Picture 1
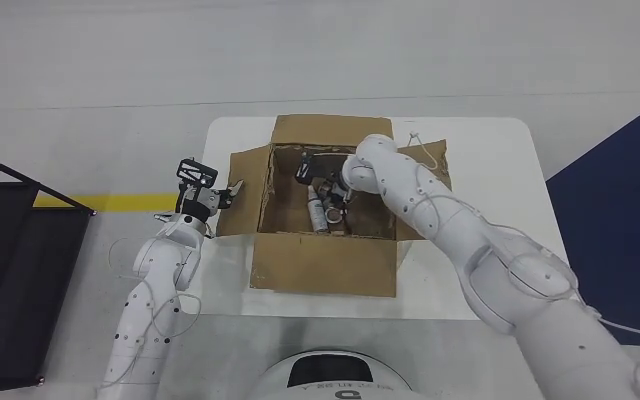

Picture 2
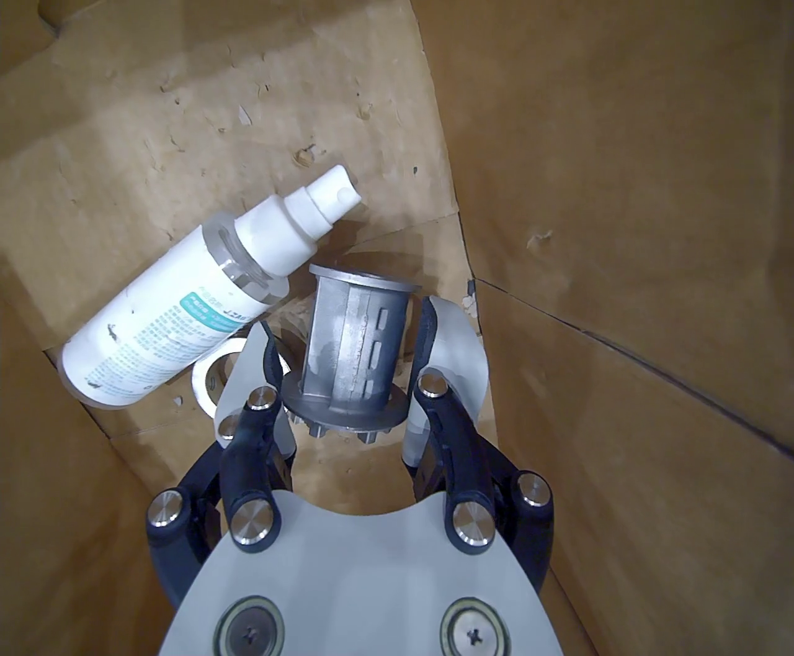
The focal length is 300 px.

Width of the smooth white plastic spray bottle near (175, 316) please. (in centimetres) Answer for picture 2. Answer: 3.6 centimeters
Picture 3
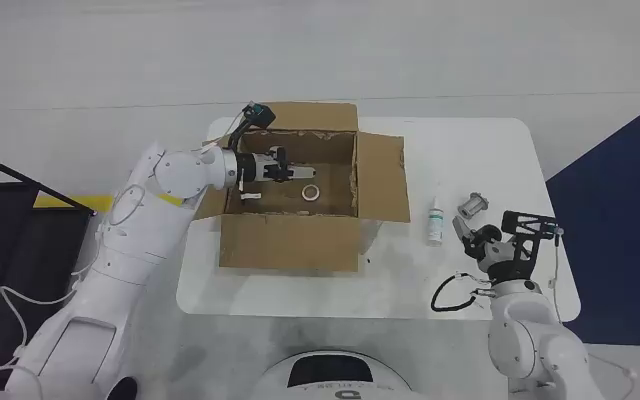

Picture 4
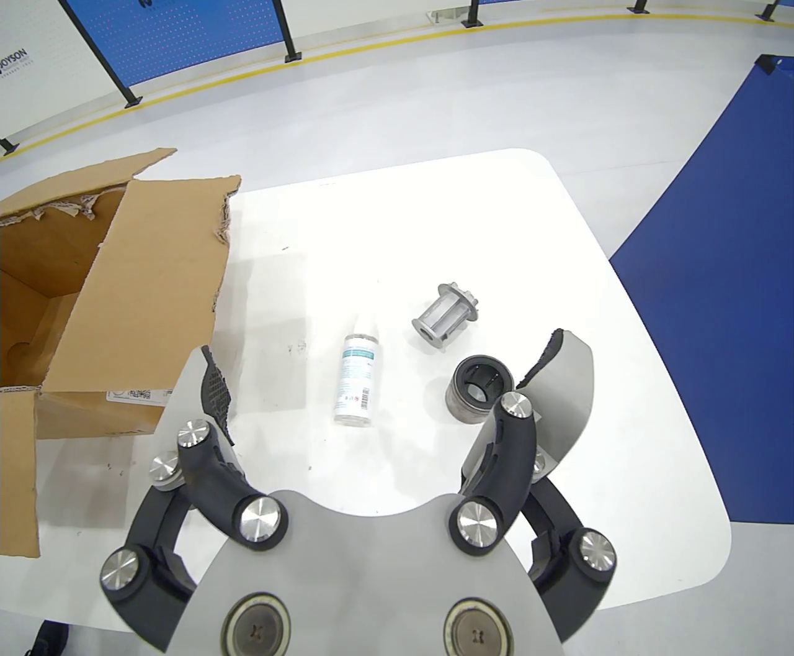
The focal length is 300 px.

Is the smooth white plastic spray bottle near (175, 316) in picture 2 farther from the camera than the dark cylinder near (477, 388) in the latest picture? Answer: no
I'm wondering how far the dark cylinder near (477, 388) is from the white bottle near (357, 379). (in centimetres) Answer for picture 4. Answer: 12.1 centimeters
